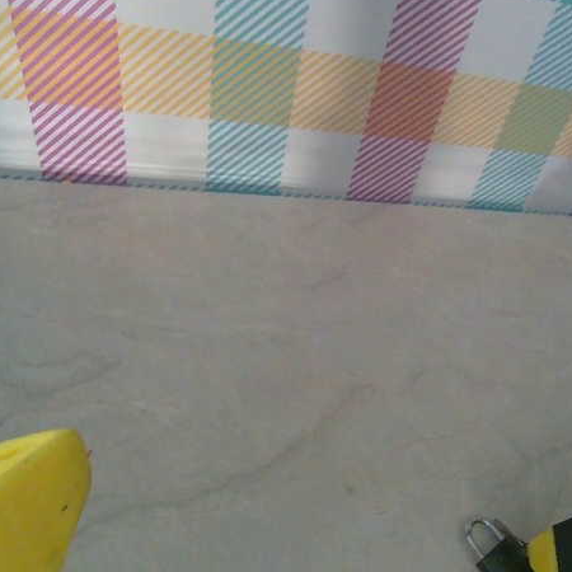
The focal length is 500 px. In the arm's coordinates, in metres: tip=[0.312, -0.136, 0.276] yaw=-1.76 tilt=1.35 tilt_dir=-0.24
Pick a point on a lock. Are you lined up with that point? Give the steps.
Lock: at (501, 552)
Going straight down, the gripper lands: below the image
Gap right in the image ≈ 0.169 m
Gap up in the image ≈ 0.086 m
Image right, in the arm's axes = (cos(yaw), sin(yaw)) = (cos(-1.76), sin(-1.76)) = (-0.188, -0.982)
Image up, in the arm's axes = (-sin(yaw), cos(yaw)) = (0.982, -0.188)
Move = gap right × image right + gap up × image up = 0.169 × (-0.188, -0.982) + 0.086 × (0.982, -0.188) = (0.053, -0.182) m
Target = tip + move = (0.312, -0.136) + (0.053, -0.182) = (0.365, -0.318) m
Distance to move = √(0.053² + (-0.182)²) = 0.190 m
Lined up (within 0.02 m)? 0.190 ≥ 0.02, so no
